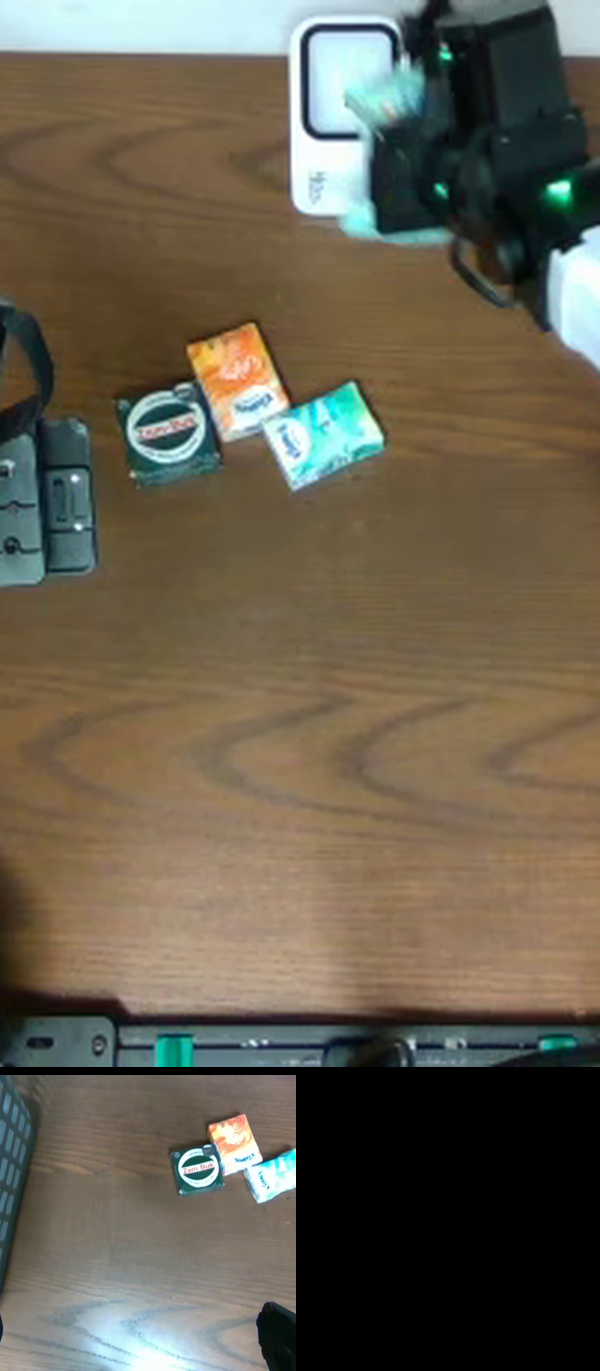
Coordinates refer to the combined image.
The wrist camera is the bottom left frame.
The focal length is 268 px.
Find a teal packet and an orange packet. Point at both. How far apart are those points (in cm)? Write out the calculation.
Teal packet: at (279, 1173), depth ≈ 35.4 cm
Orange packet: at (234, 1142), depth ≈ 37.0 cm
Gap in the image plane ≈ 7.1 cm
Depth gap = 37.0 − 35.4 = 1.6 cm
Distance = √(gap in the image plane² + depth gap²) = √(7.1² + 1.6²) = 7.3 cm
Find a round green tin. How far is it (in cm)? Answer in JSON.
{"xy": [198, 1170], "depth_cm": 37.1}
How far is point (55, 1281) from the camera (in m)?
0.390
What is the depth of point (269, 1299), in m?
0.368
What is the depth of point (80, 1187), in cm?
40.5
